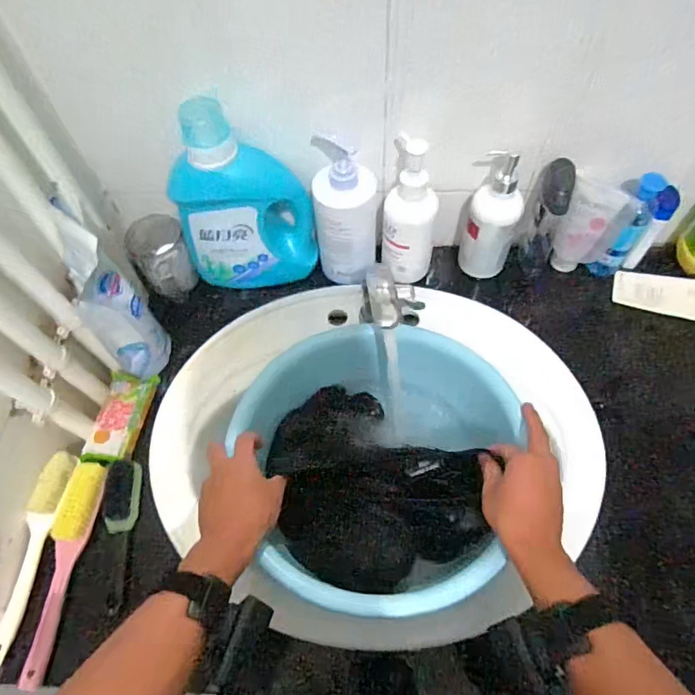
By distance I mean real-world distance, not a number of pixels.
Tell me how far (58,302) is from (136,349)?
0.334 feet

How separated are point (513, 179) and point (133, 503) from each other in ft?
2.005

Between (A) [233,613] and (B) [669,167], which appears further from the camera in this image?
(B) [669,167]

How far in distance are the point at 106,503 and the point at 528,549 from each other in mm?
474

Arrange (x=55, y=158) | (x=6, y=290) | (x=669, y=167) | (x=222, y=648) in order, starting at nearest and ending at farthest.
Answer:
(x=222, y=648) < (x=6, y=290) < (x=55, y=158) < (x=669, y=167)

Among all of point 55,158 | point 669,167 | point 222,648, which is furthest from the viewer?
point 669,167

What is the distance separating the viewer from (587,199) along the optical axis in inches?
25.35

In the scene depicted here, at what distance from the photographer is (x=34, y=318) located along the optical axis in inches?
21.52

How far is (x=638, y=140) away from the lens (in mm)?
609

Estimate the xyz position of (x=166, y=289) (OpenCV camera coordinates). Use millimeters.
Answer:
(-255, -82, 697)

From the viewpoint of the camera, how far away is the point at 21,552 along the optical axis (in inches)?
21.94

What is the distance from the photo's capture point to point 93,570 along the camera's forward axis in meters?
0.562

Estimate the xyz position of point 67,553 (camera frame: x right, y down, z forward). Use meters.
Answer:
(-0.317, 0.233, 0.562)

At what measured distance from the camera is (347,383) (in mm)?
667

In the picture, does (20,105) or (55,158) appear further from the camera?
(55,158)

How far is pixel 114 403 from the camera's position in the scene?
25.10 inches

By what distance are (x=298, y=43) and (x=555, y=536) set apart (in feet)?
1.955

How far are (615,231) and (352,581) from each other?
55.7 centimetres

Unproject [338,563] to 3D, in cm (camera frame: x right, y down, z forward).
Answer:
(-1.1, 24.2, 55.8)

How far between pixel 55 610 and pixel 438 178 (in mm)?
686

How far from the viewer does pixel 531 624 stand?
1.334 feet

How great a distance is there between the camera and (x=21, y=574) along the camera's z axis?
55.3cm

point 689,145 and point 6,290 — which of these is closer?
point 6,290
